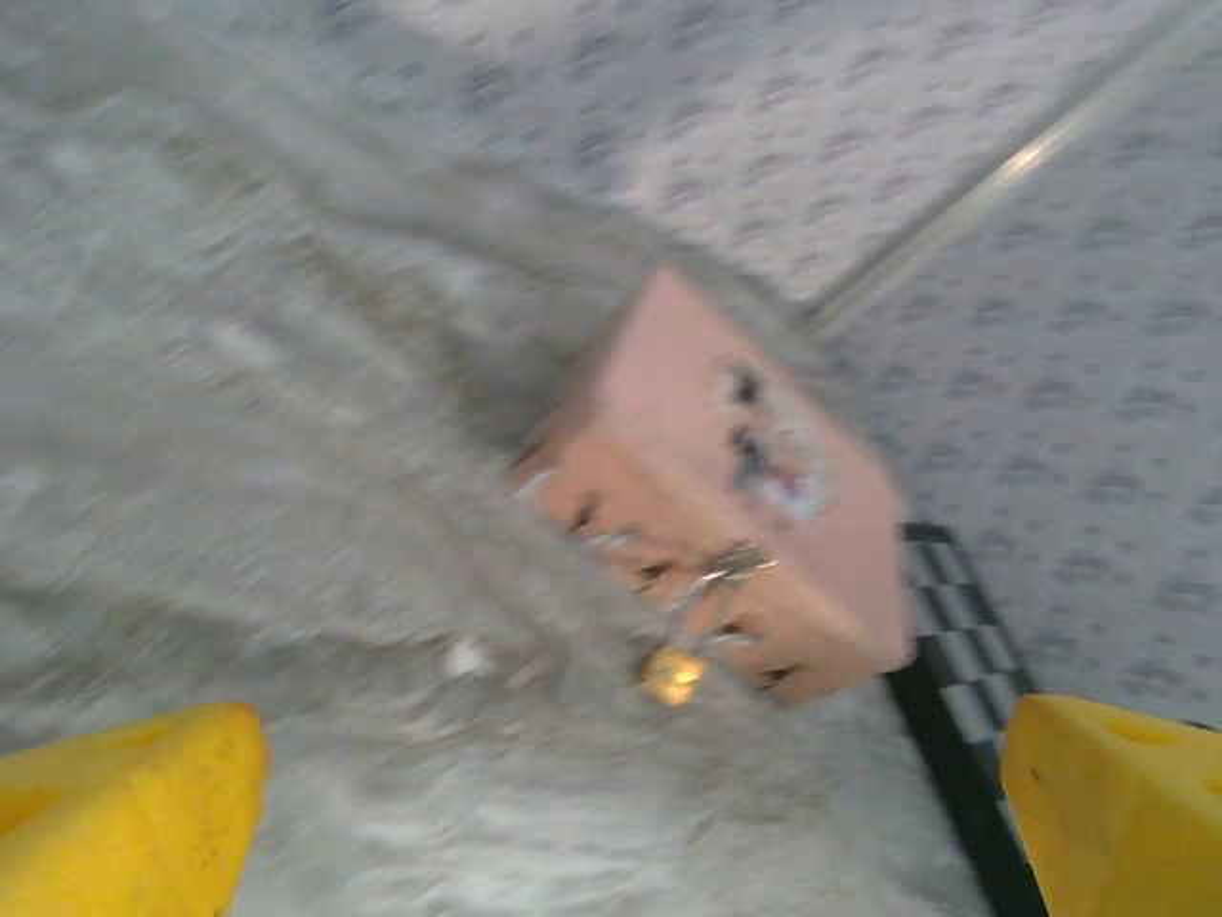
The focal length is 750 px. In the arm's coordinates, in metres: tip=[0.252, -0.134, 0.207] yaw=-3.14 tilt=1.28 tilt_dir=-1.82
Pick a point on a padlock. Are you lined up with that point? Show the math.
Padlock: at (669, 673)
Going straight down, the gripper lands: below the picture
Error right in the picture ≈ 0.191 m
Error up in the picture ≈ 0.145 m
Picture right, in the arm's axes = (cos(yaw), sin(yaw)) = (cos(-3.14), sin(-3.14)) = (-1.000, -0.002)
Picture up, in the arm's axes = (-sin(yaw), cos(yaw)) = (0.002, -1.000)
Move = error right · picture right + error up · picture up = 0.191 · (-1.000, -0.002) + 0.145 · (0.002, -1.000) = (-0.191, -0.145) m
Target = tip + move = (0.252, -0.134) + (-0.191, -0.145) = (0.061, -0.279) m
Distance to move = √((-0.191)² + (-0.145)²) = 0.240 m
Lined up (within 0.02 m)? 0.240 ≥ 0.02, so no
